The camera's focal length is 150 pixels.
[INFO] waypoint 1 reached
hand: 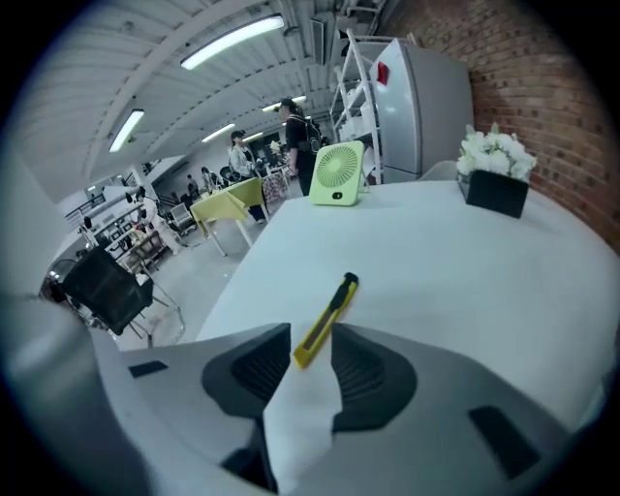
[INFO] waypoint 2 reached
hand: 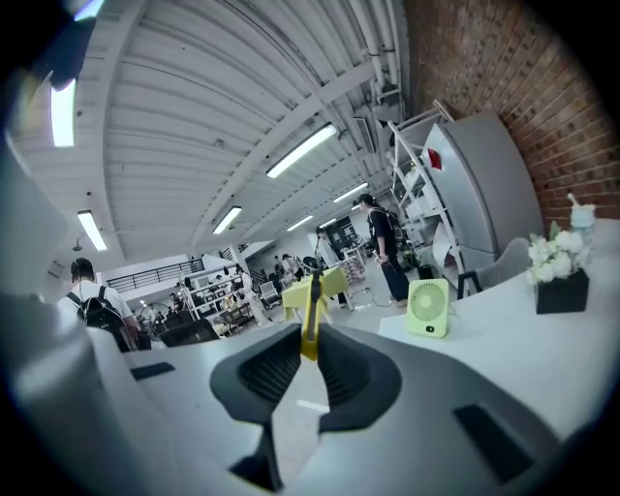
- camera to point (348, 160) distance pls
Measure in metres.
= 3.213
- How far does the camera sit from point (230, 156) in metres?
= 1.838
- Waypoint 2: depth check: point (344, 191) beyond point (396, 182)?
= Yes.
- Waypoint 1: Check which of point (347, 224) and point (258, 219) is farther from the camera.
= point (258, 219)
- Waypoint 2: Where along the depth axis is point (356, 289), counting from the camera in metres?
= 3.168
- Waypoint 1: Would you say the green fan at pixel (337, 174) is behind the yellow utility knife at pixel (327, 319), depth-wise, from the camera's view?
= Yes.
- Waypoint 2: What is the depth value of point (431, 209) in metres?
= 1.362
